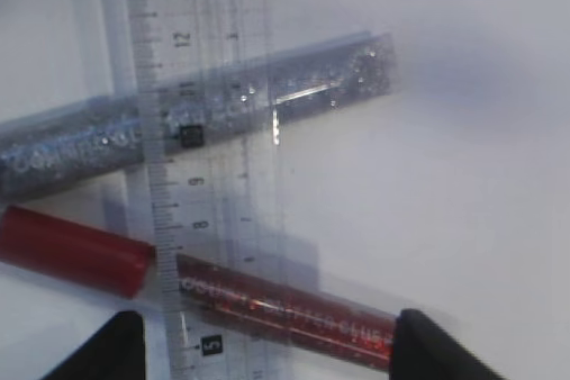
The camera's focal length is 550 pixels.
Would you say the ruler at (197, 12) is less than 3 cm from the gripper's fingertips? Nope
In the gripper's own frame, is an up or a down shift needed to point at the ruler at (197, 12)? Up
